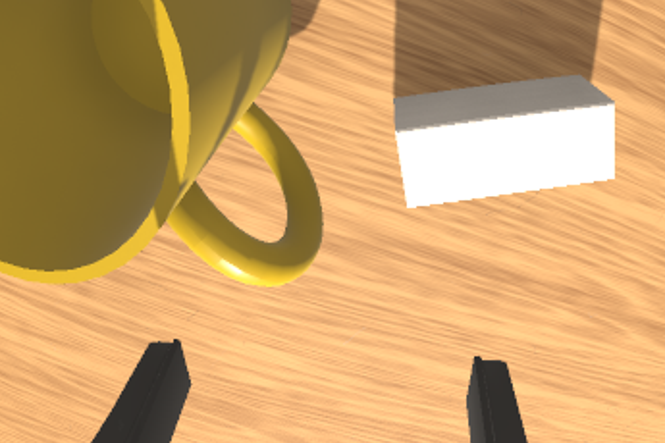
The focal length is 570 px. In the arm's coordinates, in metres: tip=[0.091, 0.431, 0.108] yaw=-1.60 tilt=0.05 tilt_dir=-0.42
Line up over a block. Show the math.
Block: at (504, 139)
Going straight down, the gripper lands at: (356, 135)
Error right in the image ≈ 0.043 m
Error up in the image ≈ 0.012 m
Image right, in the arm's axes = (cos(yaw), sin(yaw)) = (cos(-1.60), sin(-1.60)) = (-0.029, -1.000)
Image up, in the arm's axes = (-sin(yaw), cos(yaw)) = (1.000, -0.029)
Move = error right * image right + error up * image up = 0.043 * (-0.029, -1.000) + 0.012 * (1.000, -0.029) = (0.011, -0.043) m
New position = tip + move = (0.091, 0.431) + (0.011, -0.043) = (0.102, 0.388) m
Distance to move = sqrt(0.011^2 + (-0.043)^2) = 0.044 m
Lined up before moving (within 0.02 m)? 0.044 >= 0.02, so no
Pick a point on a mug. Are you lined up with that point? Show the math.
Mug: at (79, 85)
Going straight down, the gripper lands at: (356, 135)
Error right in the image ≈ -0.088 m
Error up in the image ≈ 0.024 m
Image right, in the arm's axes = (cos(yaw), sin(yaw)) = (cos(-1.60), sin(-1.60)) = (-0.029, -1.000)
Image up, in the arm's axes = (-sin(yaw), cos(yaw)) = (1.000, -0.029)
Move = error right * image right + error up * image up = -0.088 * (-0.029, -1.000) + 0.024 * (1.000, -0.029) = (0.027, 0.087) m
New position = tip + move = (0.091, 0.431) + (0.027, 0.087) = (0.118, 0.518) m
Distance to move = sqrt(0.027^2 + 0.087^2) = 0.091 m
Lined up (within 0.02 m)? 0.091 >= 0.02, so no
